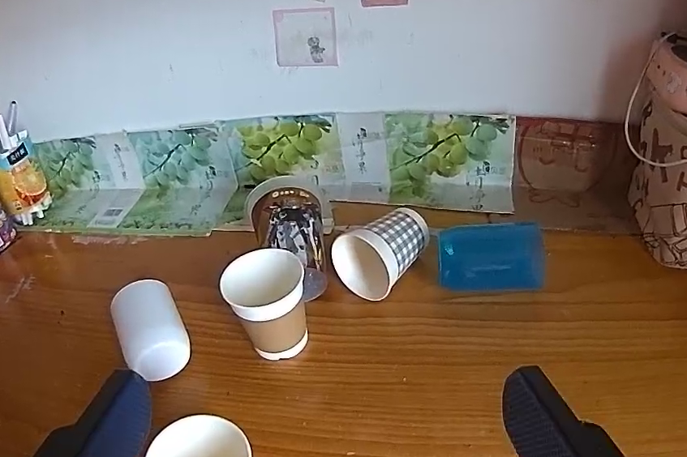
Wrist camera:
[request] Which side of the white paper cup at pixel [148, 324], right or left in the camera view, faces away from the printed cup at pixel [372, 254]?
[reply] left
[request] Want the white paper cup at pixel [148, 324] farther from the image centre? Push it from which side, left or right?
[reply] right
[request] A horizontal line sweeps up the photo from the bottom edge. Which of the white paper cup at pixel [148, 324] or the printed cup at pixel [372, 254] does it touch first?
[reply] the white paper cup
